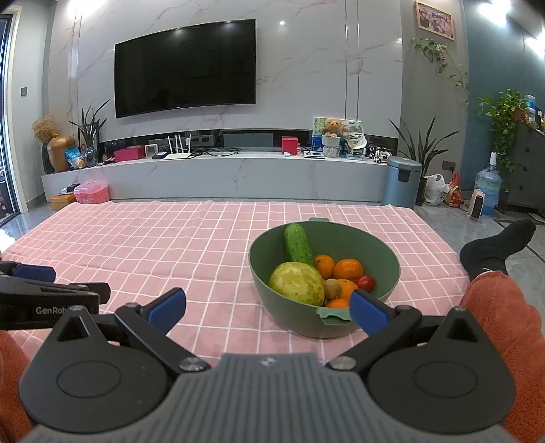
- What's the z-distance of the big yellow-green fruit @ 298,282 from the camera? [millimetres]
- 254 mm
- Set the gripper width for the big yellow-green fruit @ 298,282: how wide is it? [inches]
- 2 in
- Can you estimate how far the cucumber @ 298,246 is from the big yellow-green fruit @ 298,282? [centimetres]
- 10 cm
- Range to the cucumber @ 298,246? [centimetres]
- 34 cm
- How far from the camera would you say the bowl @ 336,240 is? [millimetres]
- 393 mm
